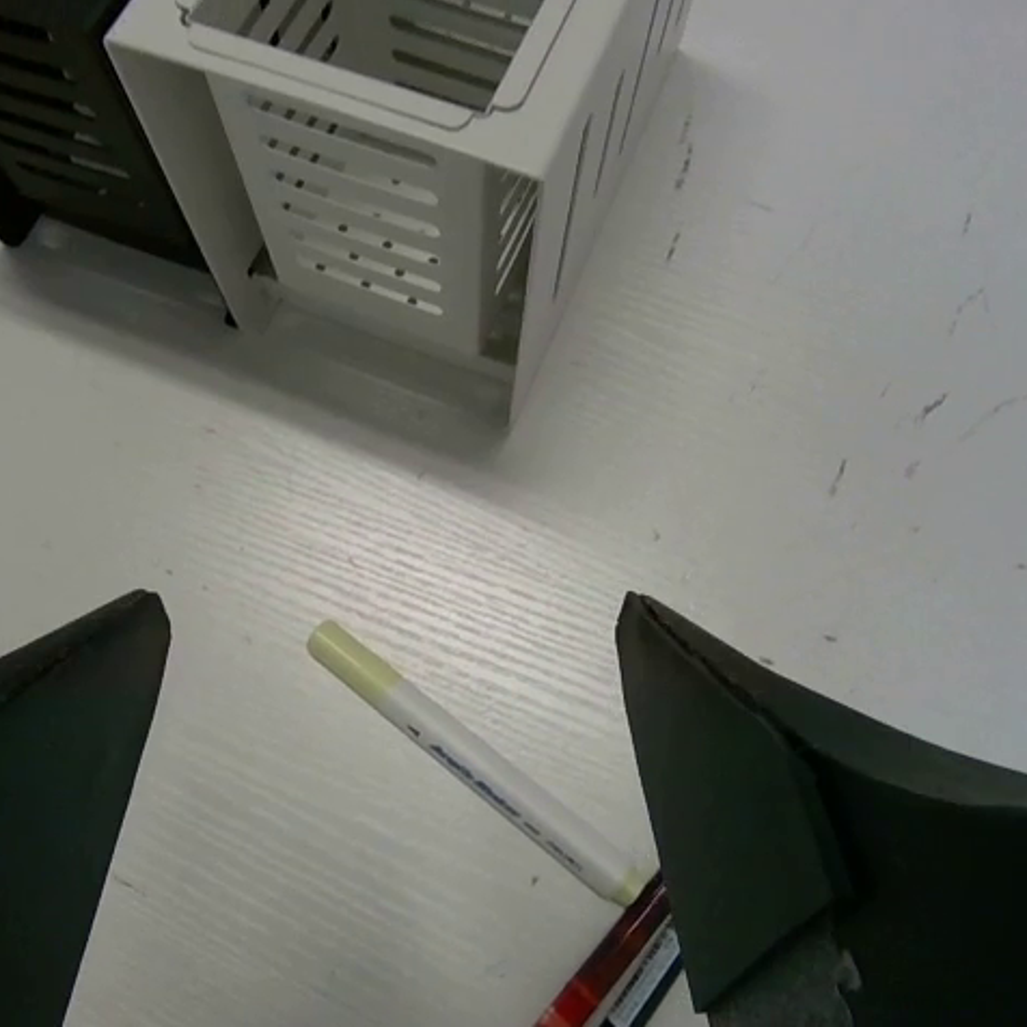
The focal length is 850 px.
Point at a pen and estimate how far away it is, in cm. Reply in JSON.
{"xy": [566, 838], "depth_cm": 24.7}
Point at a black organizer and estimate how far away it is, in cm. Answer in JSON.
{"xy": [1, 83], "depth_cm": 24.6}
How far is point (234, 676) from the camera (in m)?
0.272
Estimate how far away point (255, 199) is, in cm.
24.5
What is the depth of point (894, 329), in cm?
30.0
